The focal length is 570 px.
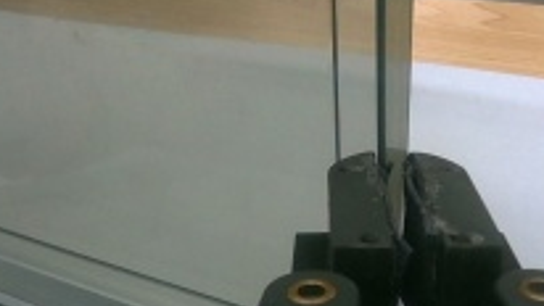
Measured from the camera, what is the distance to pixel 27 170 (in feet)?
0.612

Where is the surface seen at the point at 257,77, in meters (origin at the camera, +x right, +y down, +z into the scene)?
(-0.003, -0.016, 0.124)

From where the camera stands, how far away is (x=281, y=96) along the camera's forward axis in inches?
4.80

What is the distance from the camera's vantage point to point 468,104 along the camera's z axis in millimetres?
250

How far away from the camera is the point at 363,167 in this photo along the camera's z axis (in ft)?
0.341

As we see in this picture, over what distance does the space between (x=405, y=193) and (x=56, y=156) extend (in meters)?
0.117

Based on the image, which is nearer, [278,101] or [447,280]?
[447,280]

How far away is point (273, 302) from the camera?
0.072m

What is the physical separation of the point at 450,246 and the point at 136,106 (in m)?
0.101

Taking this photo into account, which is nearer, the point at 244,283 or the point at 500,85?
the point at 244,283

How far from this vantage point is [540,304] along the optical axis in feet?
0.215

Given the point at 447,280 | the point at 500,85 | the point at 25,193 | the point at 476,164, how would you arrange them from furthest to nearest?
1. the point at 500,85
2. the point at 476,164
3. the point at 25,193
4. the point at 447,280

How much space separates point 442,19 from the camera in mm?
346

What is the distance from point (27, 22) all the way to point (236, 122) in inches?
2.85

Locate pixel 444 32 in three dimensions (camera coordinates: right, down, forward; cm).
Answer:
(10.2, -7.0, 33.6)

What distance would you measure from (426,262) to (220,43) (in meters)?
0.069

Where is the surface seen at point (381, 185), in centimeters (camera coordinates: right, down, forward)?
(1.9, 0.6, 9.8)

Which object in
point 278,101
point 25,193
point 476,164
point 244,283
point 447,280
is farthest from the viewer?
point 476,164

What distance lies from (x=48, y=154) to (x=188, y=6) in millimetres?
77

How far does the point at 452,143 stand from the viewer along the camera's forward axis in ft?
0.764

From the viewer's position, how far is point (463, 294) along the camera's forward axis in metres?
0.076

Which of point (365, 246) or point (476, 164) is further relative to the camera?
point (476, 164)

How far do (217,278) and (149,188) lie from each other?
0.031m
